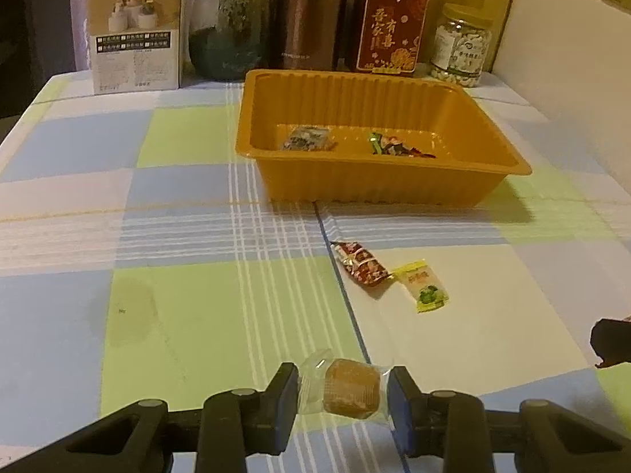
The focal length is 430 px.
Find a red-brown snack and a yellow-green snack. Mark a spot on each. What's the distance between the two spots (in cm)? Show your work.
Red-brown snack: at (361, 265), depth ≈ 31.7 cm
Yellow-green snack: at (423, 288), depth ≈ 31.4 cm
Offset in the image plane ≈ 4.9 cm
Depth offset = 31.7 - 31.4 = 0.3 cm
Distance = √(offset in the image plane² + depth offset²) = √(4.9² + 0.3²) = 4.9 cm
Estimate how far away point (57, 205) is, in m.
0.338
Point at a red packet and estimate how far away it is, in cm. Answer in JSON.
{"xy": [393, 27], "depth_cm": 59.5}
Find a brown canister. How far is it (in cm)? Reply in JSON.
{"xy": [312, 15], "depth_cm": 54.8}
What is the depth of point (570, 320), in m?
0.328
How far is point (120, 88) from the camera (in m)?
0.513
